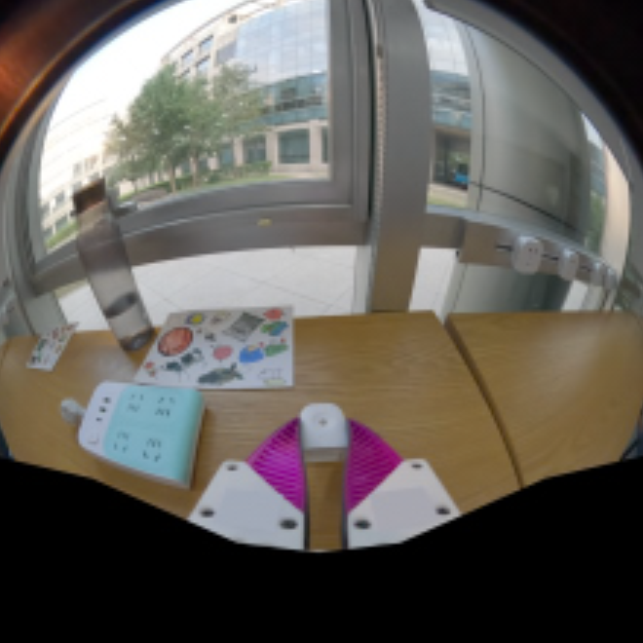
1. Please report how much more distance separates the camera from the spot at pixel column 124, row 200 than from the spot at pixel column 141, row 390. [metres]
Approximately 0.103 m.
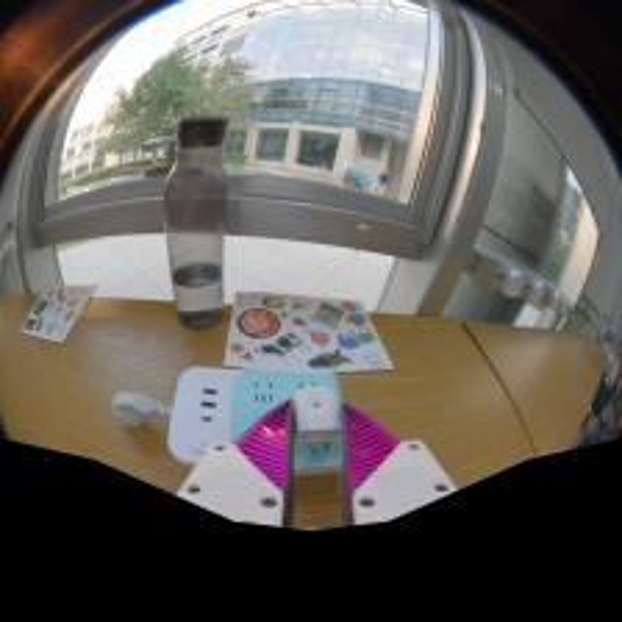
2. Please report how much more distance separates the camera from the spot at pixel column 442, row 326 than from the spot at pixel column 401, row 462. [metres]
Approximately 0.326 m.
